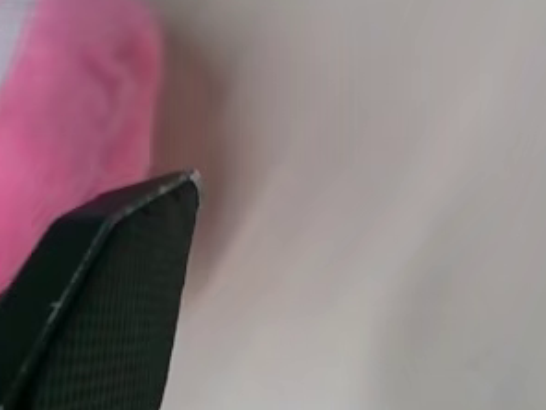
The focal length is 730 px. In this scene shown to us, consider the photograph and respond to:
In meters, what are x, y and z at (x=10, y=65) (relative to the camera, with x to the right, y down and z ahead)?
(-0.053, -0.029, 0.156)

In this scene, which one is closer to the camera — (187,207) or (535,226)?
(187,207)

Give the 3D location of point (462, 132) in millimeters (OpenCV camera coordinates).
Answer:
(46, -18, 173)

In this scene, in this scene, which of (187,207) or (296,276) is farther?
(296,276)

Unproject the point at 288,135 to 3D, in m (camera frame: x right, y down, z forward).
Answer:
(0.004, -0.018, 0.184)

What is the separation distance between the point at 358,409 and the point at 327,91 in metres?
0.078

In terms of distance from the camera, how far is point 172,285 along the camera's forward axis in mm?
97

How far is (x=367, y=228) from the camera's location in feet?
0.560

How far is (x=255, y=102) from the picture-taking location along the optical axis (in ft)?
0.624

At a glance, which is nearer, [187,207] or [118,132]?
[187,207]

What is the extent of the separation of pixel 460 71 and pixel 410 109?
0.055ft

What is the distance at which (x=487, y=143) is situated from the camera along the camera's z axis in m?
0.170

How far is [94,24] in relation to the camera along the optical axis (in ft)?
0.541

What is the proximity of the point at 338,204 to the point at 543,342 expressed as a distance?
0.057m

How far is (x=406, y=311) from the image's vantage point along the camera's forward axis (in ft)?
0.529

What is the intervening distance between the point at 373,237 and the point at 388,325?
2.1 centimetres

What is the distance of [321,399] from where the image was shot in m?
0.159

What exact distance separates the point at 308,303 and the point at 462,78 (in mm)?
68

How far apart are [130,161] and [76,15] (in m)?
0.034

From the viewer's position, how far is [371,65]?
18.5 centimetres

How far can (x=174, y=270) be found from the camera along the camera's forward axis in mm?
98
